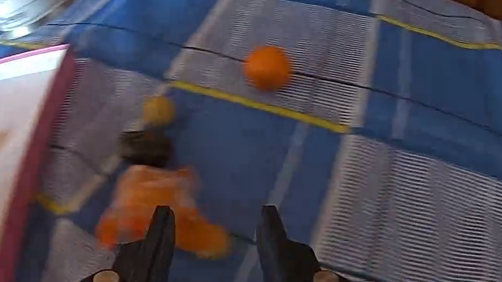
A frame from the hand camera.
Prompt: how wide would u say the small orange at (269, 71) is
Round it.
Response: about 4 centimeters

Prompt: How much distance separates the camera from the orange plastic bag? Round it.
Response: about 19 centimeters

